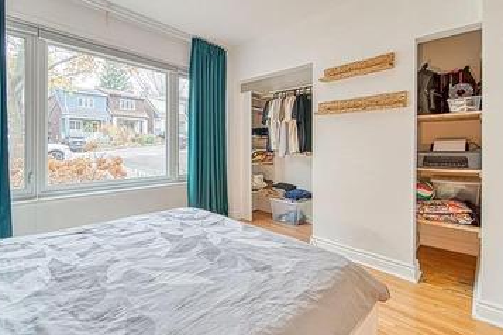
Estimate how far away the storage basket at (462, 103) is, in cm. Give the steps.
Endpoints: (448, 105), (481, 103)
Actual size ≈ 24.6 cm
Size in pixels = sqrt((481 - 448)^2 + (105 - 103)^2) = 33 px
Focal length ≈ 270 px
Depth = focal length * actual size / size in pixels = 270 * 24.6 / 33 = 201.3 cm
